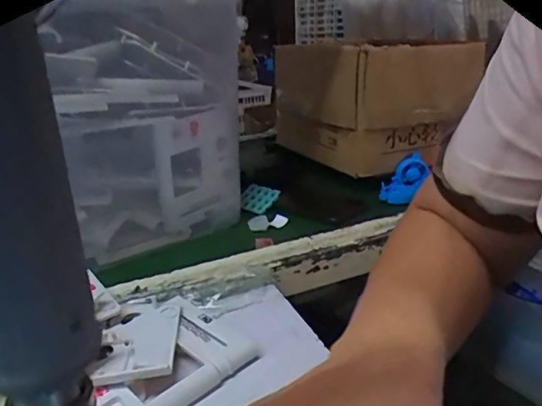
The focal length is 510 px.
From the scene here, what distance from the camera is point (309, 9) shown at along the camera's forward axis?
208.3 cm

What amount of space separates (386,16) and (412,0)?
0.111 metres

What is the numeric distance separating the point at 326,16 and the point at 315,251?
1.684 meters

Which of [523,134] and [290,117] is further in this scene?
[290,117]

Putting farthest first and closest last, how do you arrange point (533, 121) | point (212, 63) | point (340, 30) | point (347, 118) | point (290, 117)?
point (340, 30) > point (290, 117) > point (347, 118) > point (212, 63) > point (533, 121)

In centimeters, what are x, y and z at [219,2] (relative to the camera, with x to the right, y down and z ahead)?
(-7.6, -29.2, 73.9)

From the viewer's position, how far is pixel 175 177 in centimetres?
61.4

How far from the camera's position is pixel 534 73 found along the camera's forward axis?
28.6cm

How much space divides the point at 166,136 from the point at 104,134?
0.232 ft

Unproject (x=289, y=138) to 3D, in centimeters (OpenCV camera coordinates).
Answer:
(3.4, -11.7, 92.8)

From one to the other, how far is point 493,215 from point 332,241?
0.884 ft

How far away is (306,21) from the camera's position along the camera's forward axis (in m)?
2.076

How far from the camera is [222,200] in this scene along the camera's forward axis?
2.227ft

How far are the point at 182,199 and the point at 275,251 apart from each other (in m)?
0.139

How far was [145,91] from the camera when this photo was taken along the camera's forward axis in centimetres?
57.4

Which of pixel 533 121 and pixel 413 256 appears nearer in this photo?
pixel 533 121

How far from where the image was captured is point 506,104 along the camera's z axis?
0.310m

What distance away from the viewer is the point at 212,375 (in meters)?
0.402

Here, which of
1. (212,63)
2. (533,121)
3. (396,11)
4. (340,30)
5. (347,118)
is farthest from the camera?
(340,30)

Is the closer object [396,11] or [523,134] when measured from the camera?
[523,134]

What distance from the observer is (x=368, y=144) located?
729 millimetres

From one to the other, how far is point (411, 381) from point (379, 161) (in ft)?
1.869

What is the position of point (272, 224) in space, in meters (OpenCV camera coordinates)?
(0.003, 0.028, 0.680)
